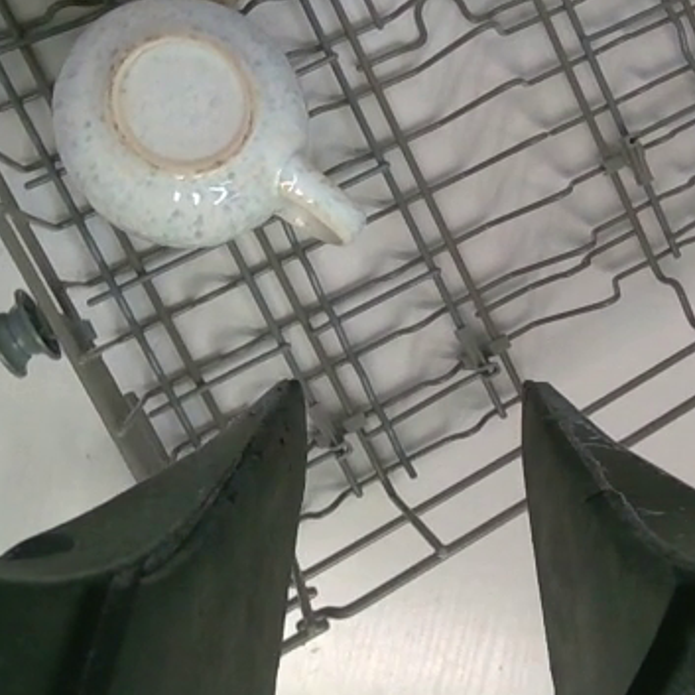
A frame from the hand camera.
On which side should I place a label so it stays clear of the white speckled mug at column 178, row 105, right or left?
Right
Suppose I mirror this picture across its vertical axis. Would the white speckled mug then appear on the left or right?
Right
